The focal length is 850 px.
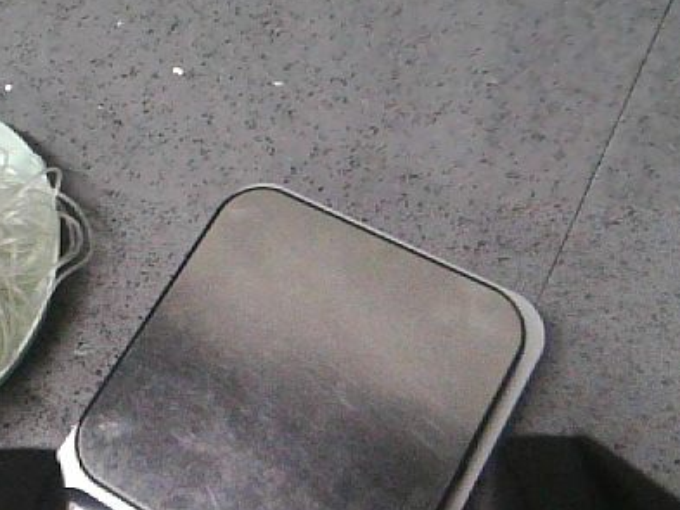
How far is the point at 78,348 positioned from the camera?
380mm

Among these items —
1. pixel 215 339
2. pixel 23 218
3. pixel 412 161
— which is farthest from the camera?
pixel 412 161

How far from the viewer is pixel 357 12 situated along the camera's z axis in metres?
0.451

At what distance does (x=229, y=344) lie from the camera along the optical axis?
0.336 metres

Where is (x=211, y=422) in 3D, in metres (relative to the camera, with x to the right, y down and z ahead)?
(-0.049, 0.065, 0.323)

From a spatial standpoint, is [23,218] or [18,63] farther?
[18,63]

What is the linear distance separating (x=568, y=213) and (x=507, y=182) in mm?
30

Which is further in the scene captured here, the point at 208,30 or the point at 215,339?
the point at 208,30

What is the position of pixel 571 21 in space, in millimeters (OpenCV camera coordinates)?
(114, -116, 442)

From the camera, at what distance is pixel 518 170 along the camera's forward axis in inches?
16.03

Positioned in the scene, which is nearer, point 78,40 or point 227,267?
point 227,267

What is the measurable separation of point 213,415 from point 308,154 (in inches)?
5.81

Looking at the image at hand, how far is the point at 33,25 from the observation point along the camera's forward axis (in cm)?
45.9

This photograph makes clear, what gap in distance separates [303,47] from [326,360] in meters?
0.186

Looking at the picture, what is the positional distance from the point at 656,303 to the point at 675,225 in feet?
0.128

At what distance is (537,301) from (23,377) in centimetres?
23.0

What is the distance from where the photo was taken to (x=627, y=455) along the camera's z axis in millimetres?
350

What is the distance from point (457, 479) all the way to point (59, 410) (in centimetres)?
17.3

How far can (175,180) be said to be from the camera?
0.412m

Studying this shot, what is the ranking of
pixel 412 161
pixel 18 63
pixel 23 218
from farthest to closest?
pixel 18 63
pixel 412 161
pixel 23 218

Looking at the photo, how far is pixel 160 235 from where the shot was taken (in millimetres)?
400

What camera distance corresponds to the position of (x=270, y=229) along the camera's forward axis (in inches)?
13.99

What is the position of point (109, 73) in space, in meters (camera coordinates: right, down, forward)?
(-0.121, -0.096, 0.442)
